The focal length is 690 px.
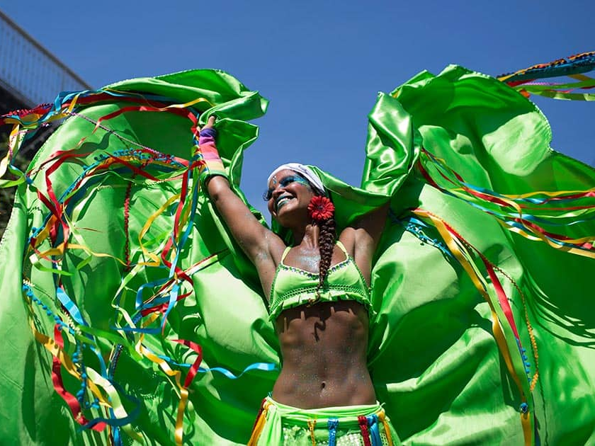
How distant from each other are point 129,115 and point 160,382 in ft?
4.25

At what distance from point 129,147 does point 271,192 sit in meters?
0.74

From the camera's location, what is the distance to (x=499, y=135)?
3.27 m

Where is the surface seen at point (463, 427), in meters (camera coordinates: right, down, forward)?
(0.62, 0.76, 2.56)

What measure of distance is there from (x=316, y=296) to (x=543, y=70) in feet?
5.33

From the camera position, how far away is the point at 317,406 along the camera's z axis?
7.80 ft

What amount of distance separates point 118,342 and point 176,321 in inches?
15.2

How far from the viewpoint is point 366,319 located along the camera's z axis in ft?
8.48

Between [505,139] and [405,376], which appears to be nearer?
[405,376]

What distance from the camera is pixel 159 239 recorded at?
10.1 ft

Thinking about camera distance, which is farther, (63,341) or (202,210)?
(202,210)

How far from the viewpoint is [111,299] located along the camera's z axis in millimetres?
2882

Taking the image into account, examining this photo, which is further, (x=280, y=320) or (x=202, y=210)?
(x=202, y=210)

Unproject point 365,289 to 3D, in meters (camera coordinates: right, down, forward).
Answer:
(0.26, 0.25, 2.60)

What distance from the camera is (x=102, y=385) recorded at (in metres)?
2.49

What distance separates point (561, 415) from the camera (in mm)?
2600

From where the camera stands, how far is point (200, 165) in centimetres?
309

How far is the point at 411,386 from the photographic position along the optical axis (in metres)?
2.64

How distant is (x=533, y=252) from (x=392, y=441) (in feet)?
3.69

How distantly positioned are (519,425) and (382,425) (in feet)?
1.79

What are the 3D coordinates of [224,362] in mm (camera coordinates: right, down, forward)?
(-290, 556, 2774)
